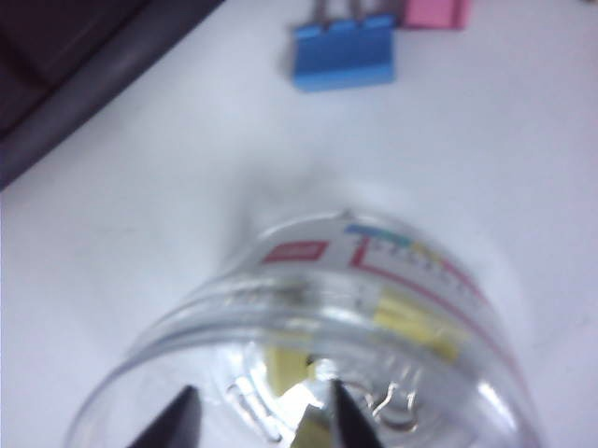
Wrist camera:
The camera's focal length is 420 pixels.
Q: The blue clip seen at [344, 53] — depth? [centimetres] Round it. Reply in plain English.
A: The camera is 10 cm from the blue clip seen at [344, 53].
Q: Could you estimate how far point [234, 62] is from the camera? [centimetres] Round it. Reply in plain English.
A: Around 12 cm.
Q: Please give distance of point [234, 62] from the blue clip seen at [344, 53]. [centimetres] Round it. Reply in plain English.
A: The distance is about 3 cm.
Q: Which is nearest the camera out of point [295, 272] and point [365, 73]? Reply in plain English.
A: It's point [365, 73].
